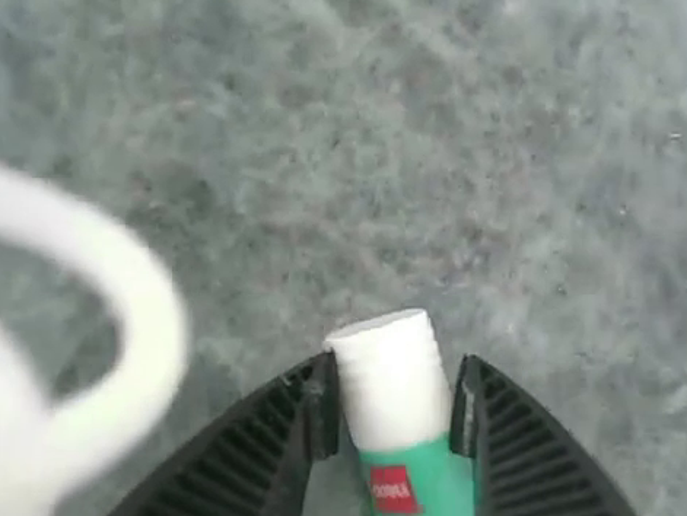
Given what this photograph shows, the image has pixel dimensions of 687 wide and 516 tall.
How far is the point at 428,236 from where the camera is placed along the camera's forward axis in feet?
0.439

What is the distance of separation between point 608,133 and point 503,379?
0.061m

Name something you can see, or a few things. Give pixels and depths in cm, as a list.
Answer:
- strap (136, 317): 13.0 cm
- glue stick (404, 491): 11.6 cm

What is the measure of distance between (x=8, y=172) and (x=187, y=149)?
0.034 meters

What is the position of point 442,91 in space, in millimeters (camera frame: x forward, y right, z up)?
(136, 21, 35)

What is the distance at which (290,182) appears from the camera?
13.3 centimetres

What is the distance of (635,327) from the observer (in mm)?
137

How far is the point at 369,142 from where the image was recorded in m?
0.134

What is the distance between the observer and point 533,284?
135 millimetres

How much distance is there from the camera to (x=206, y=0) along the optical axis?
0.445ft

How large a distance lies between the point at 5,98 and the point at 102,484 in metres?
0.076

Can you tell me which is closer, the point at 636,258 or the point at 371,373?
the point at 371,373

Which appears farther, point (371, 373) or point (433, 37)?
point (433, 37)

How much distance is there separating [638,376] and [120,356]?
0.349 ft

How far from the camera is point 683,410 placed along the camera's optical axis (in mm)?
138

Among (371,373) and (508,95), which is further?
(508,95)

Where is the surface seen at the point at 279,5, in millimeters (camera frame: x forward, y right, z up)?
(136, -13, 51)

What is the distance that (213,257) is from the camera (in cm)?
13.1
